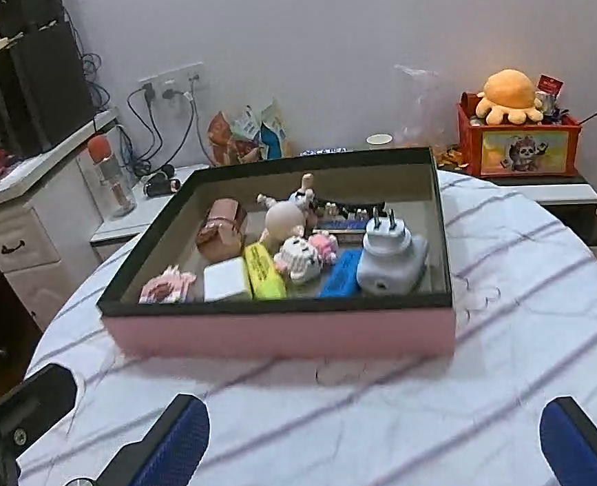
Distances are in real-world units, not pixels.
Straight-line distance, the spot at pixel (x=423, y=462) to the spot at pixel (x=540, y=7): one hundred twenty-nine centimetres.
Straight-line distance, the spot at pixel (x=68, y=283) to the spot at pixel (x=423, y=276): one hundred thirteen centimetres.
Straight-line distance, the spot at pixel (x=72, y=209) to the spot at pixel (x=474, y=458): one hundred twenty-six centimetres.
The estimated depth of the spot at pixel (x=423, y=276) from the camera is thirty-five centimetres.
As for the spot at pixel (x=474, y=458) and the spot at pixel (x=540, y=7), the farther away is the spot at pixel (x=540, y=7).
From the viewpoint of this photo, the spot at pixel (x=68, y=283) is one hundred fourteen centimetres away.
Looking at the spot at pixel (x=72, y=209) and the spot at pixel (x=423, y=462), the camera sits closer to the spot at pixel (x=423, y=462).
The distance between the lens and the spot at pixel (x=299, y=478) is twenty-three centimetres.
